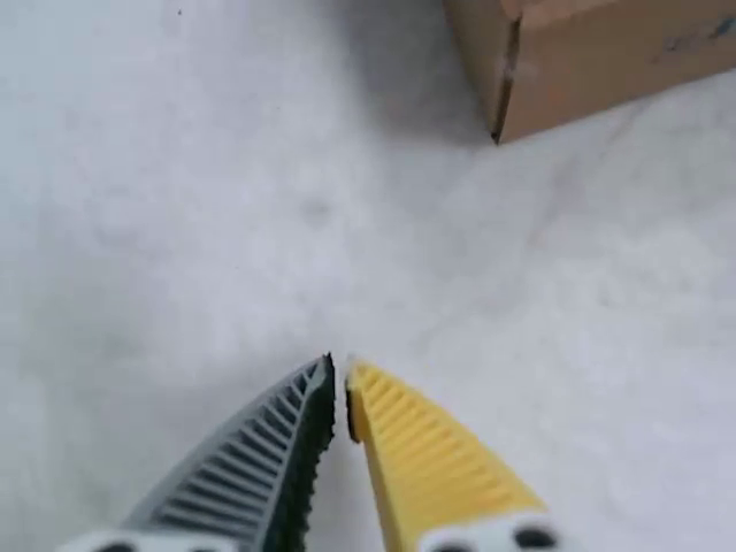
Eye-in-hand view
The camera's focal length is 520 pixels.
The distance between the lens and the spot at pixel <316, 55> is 18.2 cm.
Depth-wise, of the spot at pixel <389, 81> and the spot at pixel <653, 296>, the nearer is the spot at pixel <653, 296>.
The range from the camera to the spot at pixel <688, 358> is 14.6 cm.
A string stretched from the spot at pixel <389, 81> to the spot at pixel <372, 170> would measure 3.2 cm.
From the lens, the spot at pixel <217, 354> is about 16.7 cm away.
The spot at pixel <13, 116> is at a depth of 19.7 cm.
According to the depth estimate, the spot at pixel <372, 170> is 17.1 cm from the camera.
